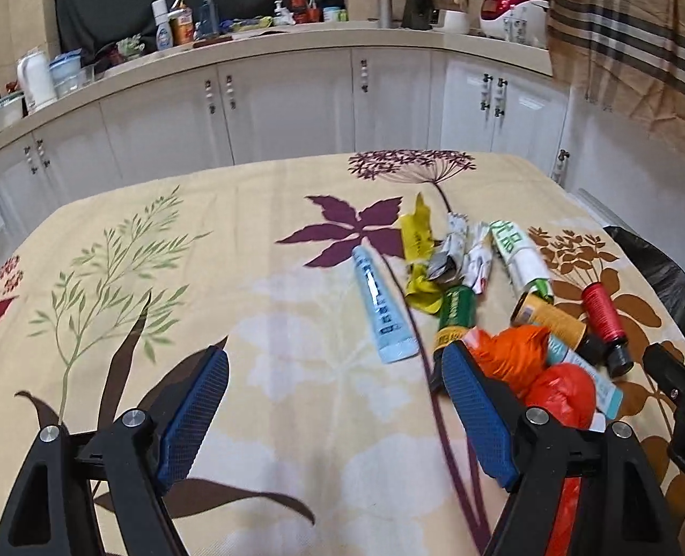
- The spot at column 145, row 221 and the spot at column 584, row 433: which is further from the camera?
- The spot at column 145, row 221
- Who's closer to the camera, the spot at column 490, row 448 or the spot at column 321, row 444?
- The spot at column 490, row 448
- How far are the spot at column 584, row 433 and the spot at column 122, row 33 from each other? [cm]
- 185.9 centimetres
- Find which of the spot at column 122, row 33 and the spot at column 149, row 288 lies farther from the camera.
- The spot at column 122, row 33
